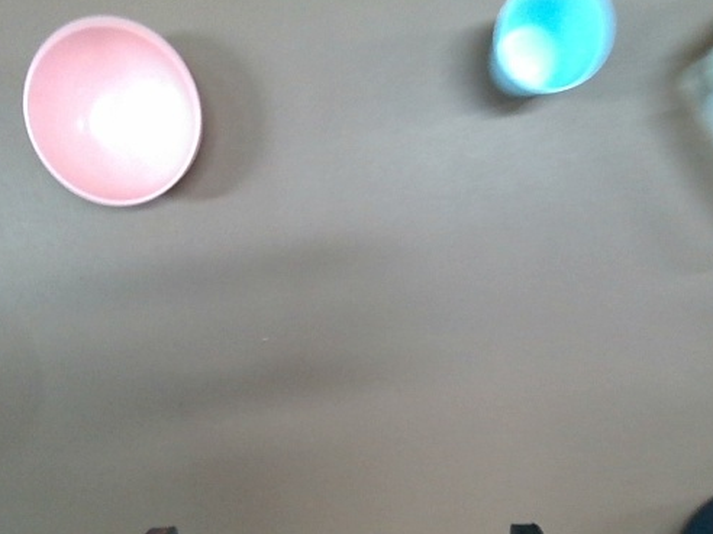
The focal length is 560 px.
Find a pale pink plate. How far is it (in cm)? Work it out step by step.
Position in the image: (112, 106)
Edges: (112, 16), (112, 204)
Size in pixels = 204 - 16 = 188 px
Actual size ≈ 14.4 cm
Depth = focal length * actual size / size in pixels = 560 * 14.4 / 188 = 42.9 cm
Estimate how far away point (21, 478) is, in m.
0.561
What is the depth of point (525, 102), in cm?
47.0
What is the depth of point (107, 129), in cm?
47.2
